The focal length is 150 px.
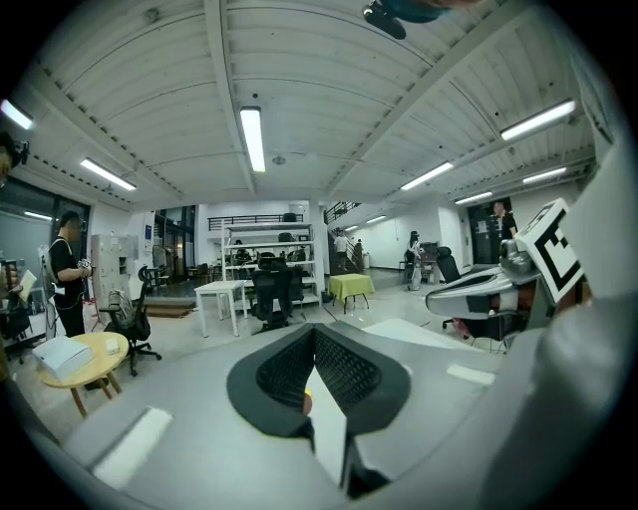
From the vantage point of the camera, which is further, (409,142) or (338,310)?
(338,310)

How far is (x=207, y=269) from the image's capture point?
4.93 metres

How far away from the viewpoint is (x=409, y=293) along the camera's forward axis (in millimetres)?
3396

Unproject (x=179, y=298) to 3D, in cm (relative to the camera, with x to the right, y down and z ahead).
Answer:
(-355.1, 120.6, 307.6)

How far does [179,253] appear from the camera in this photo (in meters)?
4.53

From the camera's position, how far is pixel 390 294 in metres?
3.50

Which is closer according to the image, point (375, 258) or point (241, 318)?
point (241, 318)

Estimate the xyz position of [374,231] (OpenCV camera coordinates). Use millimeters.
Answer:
(2550, -911, 6184)

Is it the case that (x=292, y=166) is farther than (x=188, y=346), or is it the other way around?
(x=292, y=166)

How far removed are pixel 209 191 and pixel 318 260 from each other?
322.7cm

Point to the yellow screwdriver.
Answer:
[307, 402]

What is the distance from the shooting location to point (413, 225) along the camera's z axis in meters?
4.61

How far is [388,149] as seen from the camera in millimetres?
2178

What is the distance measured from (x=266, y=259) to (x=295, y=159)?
1.94 meters

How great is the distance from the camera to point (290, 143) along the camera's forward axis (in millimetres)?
2031

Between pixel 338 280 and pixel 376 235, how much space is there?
4.16m

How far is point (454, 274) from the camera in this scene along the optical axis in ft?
5.33

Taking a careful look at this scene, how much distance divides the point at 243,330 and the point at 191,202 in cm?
330.5
